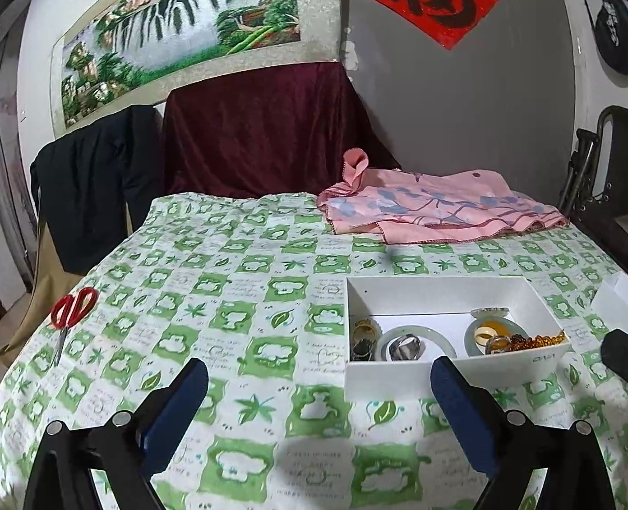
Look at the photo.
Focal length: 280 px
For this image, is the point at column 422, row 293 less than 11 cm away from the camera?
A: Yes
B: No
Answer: B
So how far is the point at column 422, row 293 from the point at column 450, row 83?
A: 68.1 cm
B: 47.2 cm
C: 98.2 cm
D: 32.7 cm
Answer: A
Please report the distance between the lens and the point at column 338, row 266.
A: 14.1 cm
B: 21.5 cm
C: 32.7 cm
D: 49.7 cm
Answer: C
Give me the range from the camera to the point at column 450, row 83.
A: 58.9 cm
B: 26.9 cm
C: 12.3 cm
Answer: A
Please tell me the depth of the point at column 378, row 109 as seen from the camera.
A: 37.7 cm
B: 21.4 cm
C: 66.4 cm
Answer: C
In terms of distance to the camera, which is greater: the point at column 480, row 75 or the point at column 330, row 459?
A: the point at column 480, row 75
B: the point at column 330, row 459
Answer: A
